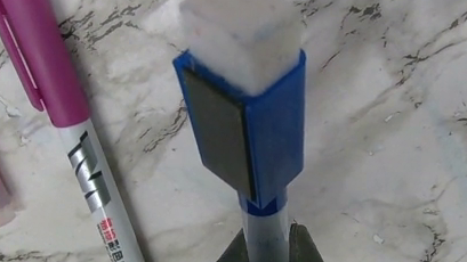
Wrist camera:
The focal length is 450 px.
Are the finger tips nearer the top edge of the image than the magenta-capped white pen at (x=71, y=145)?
No.

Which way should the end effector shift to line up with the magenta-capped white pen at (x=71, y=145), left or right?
With the gripper as reference, the magenta-capped white pen at (x=71, y=145) sits to the left.

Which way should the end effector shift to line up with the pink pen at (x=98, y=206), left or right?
With the gripper as reference, the pink pen at (x=98, y=206) sits to the left.

